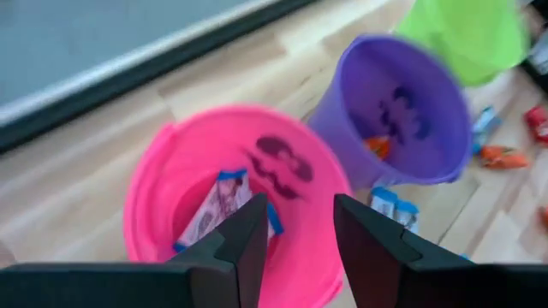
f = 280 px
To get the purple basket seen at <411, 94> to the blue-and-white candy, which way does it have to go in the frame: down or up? down
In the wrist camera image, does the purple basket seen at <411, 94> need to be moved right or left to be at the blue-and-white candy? left
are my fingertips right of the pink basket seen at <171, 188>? yes
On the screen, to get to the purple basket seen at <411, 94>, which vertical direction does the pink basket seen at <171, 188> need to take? up
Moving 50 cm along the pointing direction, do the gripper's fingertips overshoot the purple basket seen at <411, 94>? yes
